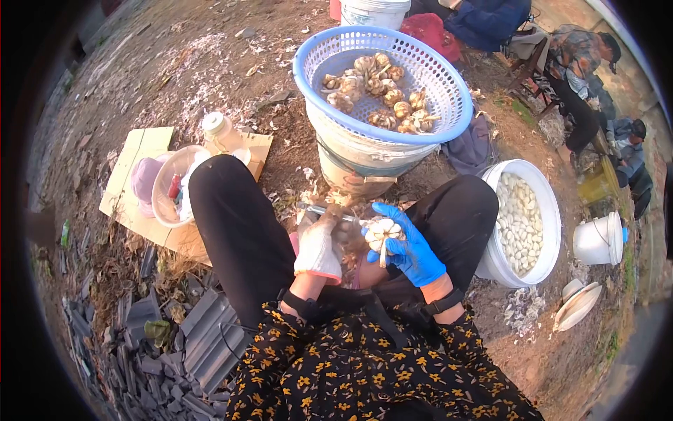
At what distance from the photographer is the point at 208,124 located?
0.446m

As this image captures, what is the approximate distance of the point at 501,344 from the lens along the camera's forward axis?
67.9 cm

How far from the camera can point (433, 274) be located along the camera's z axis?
319 millimetres

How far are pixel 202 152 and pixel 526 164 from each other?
0.958m

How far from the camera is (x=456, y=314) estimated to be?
0.315 m

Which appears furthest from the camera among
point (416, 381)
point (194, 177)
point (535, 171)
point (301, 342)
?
point (535, 171)

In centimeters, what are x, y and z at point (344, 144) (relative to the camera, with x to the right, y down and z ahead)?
(-1.8, -12.3, 37.6)

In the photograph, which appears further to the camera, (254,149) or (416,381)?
(254,149)

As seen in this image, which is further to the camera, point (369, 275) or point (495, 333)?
point (495, 333)

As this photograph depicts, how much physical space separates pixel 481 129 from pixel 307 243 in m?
0.915

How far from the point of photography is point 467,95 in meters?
0.362

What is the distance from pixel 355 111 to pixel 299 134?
0.400 metres

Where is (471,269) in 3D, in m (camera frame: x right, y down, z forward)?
(0.211, 0.103, 0.339)

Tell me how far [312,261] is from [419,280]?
17.9 cm

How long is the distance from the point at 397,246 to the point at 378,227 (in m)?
0.046

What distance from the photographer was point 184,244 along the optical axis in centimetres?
50.8

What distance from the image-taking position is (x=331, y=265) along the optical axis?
342 millimetres

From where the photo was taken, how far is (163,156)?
54.8cm

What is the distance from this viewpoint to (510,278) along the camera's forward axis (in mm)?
354

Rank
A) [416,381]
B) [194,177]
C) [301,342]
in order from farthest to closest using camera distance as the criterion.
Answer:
[301,342] > [194,177] > [416,381]

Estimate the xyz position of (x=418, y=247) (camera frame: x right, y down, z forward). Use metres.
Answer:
(0.100, 0.055, 0.325)

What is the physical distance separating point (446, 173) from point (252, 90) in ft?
2.950

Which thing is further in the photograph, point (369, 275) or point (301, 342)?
point (369, 275)
